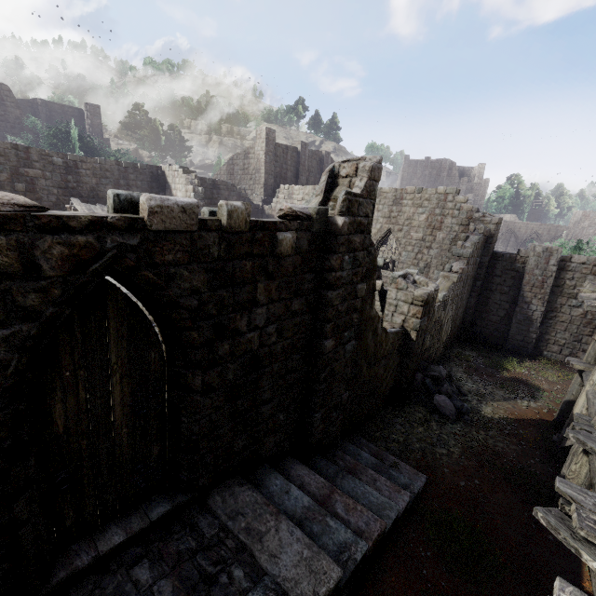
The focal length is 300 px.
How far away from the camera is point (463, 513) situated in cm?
705

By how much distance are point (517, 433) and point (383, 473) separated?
19.9 ft

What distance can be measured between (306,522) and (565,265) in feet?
63.3

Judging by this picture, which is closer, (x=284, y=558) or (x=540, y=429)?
(x=284, y=558)

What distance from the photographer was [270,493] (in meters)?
5.60

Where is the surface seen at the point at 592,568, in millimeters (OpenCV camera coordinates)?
(4130, 3791, 4176)

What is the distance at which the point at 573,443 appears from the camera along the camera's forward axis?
7.68m

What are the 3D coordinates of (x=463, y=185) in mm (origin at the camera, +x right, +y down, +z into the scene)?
(40596, -27560, 73188)

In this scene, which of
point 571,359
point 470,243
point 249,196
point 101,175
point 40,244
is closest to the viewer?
point 40,244

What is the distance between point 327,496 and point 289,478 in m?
0.86

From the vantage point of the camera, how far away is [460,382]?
13477 millimetres

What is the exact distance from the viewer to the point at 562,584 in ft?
11.9

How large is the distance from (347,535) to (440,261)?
17440 millimetres

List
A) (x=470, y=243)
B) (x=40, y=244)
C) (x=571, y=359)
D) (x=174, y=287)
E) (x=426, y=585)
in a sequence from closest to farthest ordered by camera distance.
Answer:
(x=40, y=244) < (x=174, y=287) < (x=426, y=585) < (x=571, y=359) < (x=470, y=243)

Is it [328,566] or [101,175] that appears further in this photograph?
[101,175]

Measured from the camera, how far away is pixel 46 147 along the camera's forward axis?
88.1 feet

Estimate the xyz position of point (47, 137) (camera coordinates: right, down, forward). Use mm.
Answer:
(-22489, -14395, 26703)

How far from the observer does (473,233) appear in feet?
53.8

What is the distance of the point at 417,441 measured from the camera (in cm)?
934

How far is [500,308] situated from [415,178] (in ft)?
219

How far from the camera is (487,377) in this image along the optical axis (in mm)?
14266

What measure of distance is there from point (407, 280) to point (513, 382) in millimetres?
8288

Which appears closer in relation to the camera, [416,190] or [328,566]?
[328,566]
